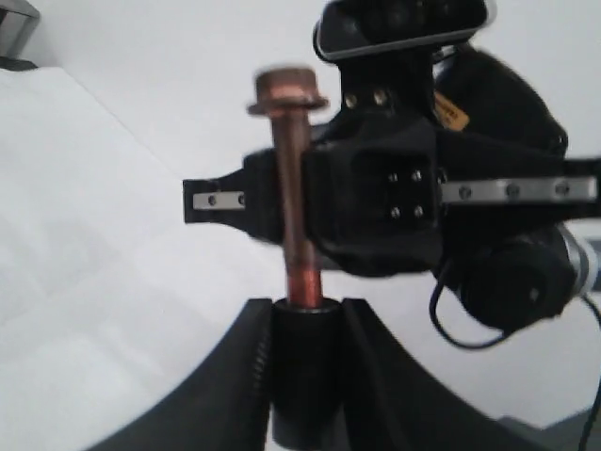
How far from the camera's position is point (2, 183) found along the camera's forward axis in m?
0.430

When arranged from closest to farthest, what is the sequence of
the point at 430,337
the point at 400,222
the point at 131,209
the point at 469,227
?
the point at 400,222
the point at 469,227
the point at 131,209
the point at 430,337

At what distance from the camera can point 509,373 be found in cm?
65.1

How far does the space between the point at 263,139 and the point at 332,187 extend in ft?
1.877

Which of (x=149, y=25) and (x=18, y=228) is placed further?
(x=149, y=25)

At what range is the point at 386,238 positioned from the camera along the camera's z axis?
5.60 inches

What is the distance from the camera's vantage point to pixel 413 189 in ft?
0.472

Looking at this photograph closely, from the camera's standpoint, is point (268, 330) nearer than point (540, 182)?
Yes

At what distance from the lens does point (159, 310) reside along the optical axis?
0.468m

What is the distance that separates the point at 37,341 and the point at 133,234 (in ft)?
0.649

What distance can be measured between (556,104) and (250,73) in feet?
1.325

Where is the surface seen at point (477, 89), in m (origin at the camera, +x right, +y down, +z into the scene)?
(0.072, -0.056, 0.190)

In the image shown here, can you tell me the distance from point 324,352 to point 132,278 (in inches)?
15.96

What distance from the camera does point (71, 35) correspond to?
703mm

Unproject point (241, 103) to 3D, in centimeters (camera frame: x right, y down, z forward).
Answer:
(-8.6, -17.9, 67.1)

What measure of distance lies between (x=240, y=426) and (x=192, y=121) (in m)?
0.672

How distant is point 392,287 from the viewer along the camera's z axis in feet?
2.179

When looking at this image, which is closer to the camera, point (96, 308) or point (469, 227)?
point (469, 227)

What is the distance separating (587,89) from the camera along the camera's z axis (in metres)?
0.567

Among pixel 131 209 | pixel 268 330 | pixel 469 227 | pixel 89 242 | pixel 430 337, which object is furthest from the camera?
pixel 430 337

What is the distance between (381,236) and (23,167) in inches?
17.72

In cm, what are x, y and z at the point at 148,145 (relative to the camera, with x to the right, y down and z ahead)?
(-23.5, -12.4, 71.8)

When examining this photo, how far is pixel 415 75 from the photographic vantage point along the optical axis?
0.173 m
